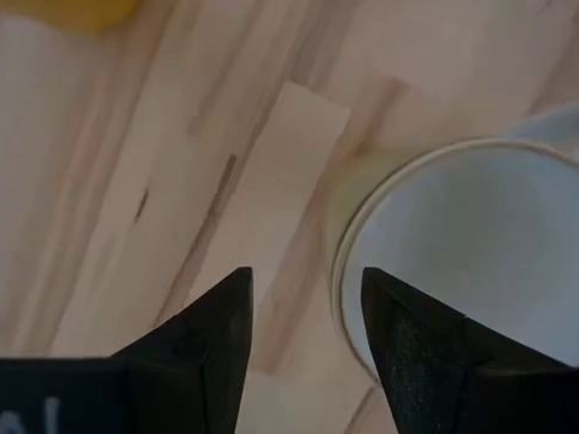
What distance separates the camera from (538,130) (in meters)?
0.228

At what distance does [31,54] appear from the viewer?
8.47 inches

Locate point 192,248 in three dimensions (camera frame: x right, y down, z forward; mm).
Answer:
(-61, 20, 242)

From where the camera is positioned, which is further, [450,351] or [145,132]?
[145,132]

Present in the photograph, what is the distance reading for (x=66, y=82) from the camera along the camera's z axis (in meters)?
0.219

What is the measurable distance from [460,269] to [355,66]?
0.135m

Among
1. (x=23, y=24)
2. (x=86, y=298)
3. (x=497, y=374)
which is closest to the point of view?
(x=497, y=374)

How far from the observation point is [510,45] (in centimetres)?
22.2

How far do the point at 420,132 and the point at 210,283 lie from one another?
157 millimetres

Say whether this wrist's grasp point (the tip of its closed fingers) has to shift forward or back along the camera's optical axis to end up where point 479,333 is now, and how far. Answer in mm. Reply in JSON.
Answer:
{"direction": "back", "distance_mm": 40}

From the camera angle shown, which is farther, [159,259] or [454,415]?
[159,259]

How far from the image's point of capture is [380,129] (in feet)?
0.752

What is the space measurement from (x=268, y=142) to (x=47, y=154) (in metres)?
0.131

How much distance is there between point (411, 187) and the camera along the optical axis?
0.410 feet

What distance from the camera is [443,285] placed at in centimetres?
13.8

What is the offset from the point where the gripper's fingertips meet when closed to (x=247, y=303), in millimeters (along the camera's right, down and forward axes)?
(-17, 0, -20)

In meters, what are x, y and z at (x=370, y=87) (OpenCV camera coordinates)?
(0.046, -0.074, 0.224)

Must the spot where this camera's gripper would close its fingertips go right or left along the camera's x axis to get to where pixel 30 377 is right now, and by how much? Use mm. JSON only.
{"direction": "left", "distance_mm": 30}

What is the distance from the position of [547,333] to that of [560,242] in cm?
3.2

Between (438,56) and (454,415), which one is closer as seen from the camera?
(454,415)

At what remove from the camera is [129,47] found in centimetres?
21.6

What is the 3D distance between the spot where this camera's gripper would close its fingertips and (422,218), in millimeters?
47

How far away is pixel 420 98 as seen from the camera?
22.6 cm

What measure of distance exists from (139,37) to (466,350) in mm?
224

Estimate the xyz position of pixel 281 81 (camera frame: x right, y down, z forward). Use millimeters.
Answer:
(-5, -77, 222)

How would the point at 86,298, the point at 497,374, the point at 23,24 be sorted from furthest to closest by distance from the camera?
the point at 86,298, the point at 23,24, the point at 497,374

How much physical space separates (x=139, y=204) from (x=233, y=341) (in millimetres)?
181
